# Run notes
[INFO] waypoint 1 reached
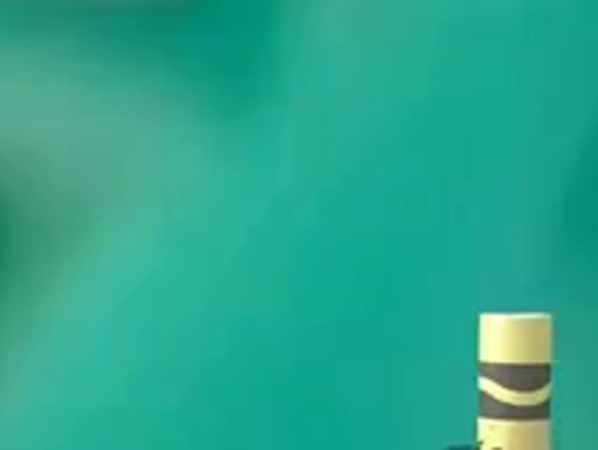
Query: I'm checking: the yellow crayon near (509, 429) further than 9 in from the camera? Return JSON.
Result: {"answer": false}
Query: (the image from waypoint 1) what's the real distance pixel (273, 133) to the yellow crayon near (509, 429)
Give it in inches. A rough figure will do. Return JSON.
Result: {"answer_in": 11}
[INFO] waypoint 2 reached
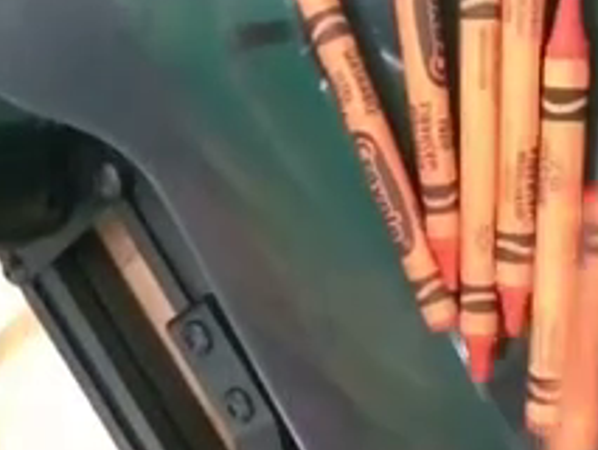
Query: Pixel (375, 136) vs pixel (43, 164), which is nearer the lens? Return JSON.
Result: {"answer": "pixel (375, 136)"}
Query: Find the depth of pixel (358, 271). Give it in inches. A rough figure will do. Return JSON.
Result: {"answer_in": 8}
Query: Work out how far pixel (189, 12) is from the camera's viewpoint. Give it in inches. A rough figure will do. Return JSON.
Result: {"answer_in": 8}
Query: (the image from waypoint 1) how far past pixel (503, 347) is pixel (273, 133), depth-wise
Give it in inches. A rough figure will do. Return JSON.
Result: {"answer_in": 10}
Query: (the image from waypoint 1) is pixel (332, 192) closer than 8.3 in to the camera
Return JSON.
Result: {"answer": false}
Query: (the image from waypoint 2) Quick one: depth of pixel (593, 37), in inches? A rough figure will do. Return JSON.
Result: {"answer_in": 7}
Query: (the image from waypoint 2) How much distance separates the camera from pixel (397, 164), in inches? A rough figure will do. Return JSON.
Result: {"answer_in": 8}
